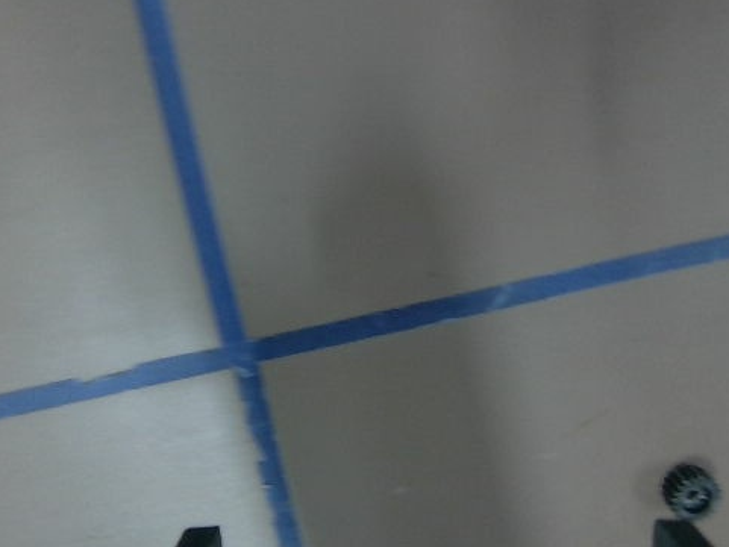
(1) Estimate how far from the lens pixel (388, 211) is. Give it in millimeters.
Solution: Around 266 millimeters.
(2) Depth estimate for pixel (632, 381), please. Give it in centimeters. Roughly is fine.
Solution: Around 29 centimeters.
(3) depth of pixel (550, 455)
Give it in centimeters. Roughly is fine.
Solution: Around 29 centimeters.
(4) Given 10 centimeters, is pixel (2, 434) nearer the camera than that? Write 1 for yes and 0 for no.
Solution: 0
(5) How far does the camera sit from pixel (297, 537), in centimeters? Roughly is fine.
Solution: Around 30 centimeters.
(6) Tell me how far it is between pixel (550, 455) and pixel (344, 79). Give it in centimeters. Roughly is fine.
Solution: Around 17 centimeters.
